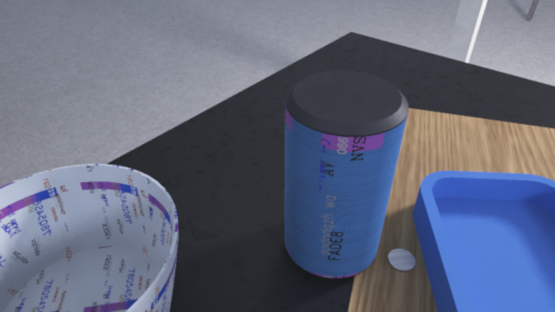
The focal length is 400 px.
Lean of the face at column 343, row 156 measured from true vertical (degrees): 0 deg
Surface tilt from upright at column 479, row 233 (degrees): 90 deg
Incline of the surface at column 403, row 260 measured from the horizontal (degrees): 0 deg
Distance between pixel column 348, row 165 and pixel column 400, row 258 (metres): 0.11 meters
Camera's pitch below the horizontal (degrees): 38 deg
